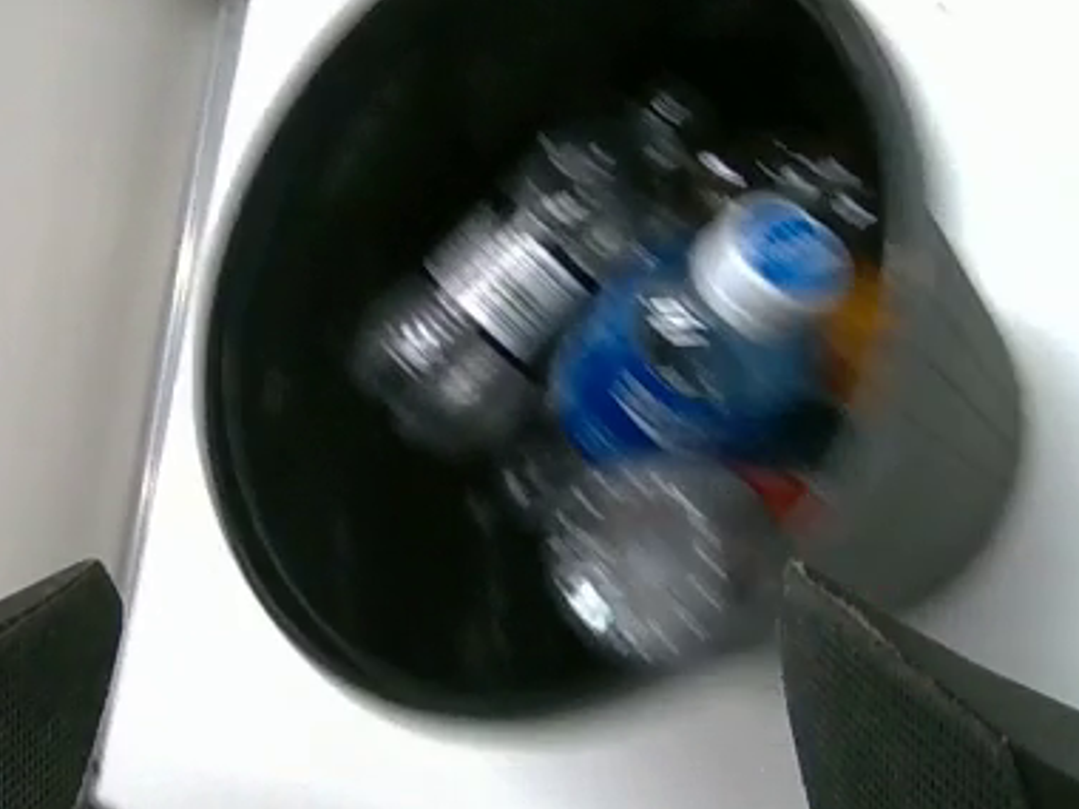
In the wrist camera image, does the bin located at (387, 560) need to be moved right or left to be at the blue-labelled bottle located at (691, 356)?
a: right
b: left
a
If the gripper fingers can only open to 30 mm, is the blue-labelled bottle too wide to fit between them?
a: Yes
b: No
a
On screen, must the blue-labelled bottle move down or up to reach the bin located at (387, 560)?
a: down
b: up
a
